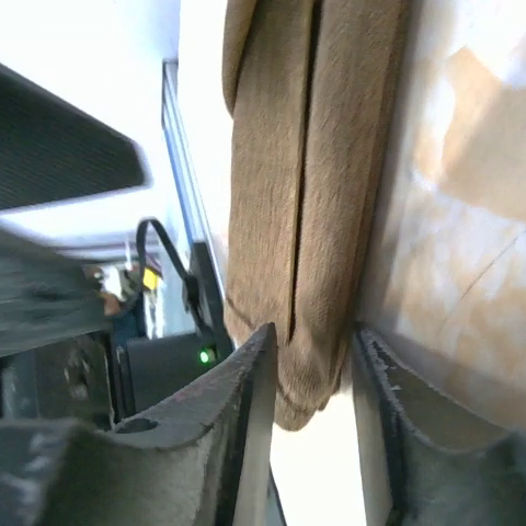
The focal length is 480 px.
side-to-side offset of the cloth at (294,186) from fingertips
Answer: Left: 0.6 cm
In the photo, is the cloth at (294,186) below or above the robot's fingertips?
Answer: Above
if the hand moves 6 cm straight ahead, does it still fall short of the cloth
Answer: No
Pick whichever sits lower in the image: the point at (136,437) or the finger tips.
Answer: The point at (136,437)
